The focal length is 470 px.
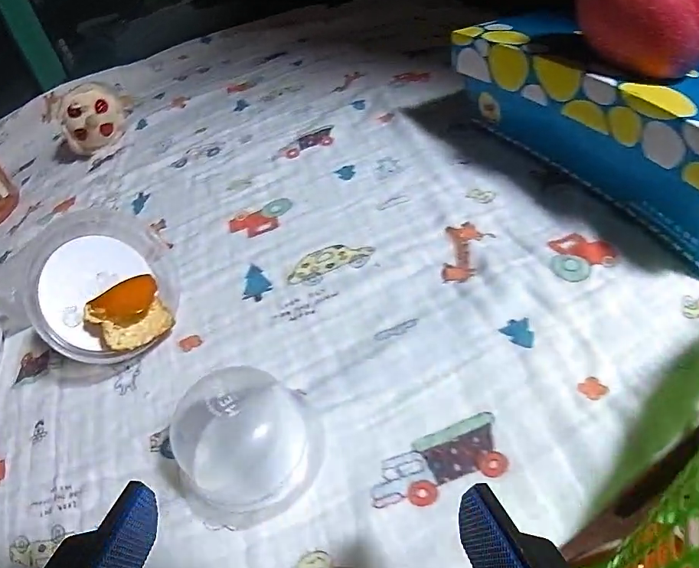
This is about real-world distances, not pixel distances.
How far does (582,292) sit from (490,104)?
0.552ft

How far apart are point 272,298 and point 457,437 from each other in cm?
13.1

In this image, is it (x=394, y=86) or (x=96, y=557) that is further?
(x=394, y=86)

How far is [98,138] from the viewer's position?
18.26 inches

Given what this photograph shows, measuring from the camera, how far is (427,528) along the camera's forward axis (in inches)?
6.20

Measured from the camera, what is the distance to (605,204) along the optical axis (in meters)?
0.267

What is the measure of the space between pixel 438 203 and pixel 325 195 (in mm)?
78

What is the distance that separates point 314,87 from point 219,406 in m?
0.373

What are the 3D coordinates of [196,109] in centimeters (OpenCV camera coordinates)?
(-16.9, -20.7, 49.8)

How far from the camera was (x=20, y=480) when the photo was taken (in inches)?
7.97

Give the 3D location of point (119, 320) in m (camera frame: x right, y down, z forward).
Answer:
(-0.125, 0.017, 0.235)

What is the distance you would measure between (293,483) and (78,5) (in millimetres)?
724

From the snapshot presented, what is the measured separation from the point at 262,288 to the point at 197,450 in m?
0.105

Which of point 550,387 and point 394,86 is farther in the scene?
point 394,86

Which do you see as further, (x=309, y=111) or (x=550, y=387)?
(x=309, y=111)

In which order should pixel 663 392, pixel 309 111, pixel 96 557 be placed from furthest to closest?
pixel 309 111 → pixel 663 392 → pixel 96 557

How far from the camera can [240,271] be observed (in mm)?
285

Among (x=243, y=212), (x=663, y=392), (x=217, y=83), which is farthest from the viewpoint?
(x=217, y=83)

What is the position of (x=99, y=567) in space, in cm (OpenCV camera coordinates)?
(-4.7, 5.2, 6.8)

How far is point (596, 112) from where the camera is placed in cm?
22.7

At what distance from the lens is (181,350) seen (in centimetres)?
24.8

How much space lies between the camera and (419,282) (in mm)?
250

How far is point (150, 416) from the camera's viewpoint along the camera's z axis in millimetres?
220
